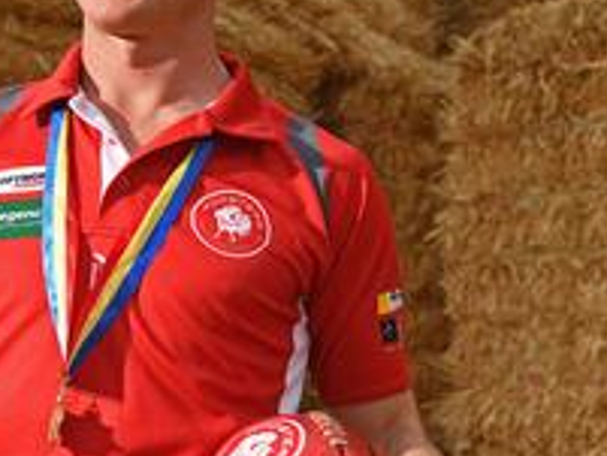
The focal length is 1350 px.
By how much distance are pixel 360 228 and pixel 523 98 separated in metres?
2.09

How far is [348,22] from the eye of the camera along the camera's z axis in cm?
481

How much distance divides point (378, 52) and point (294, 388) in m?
3.01

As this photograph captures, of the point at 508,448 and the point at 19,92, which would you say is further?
the point at 508,448

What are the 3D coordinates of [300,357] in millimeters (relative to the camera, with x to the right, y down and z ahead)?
(-2, 188, 1987)

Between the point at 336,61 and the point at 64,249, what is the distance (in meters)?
2.92

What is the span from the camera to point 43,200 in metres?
1.96

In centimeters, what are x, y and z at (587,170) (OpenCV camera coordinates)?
(82, -16, 383)

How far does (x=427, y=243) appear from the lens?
476 centimetres

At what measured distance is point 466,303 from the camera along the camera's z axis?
4.13 meters

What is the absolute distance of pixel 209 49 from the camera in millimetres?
2094

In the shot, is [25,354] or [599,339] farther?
[599,339]

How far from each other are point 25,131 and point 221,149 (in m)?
0.31

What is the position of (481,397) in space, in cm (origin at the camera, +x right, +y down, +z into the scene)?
(53, 50, 402)

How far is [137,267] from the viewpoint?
1866 millimetres

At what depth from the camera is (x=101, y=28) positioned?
6.56 ft

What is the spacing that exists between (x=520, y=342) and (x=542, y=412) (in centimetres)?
22

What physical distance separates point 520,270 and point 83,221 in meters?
2.22

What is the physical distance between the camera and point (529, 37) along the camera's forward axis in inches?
158

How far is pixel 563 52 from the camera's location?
392cm

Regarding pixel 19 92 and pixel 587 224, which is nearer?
pixel 19 92
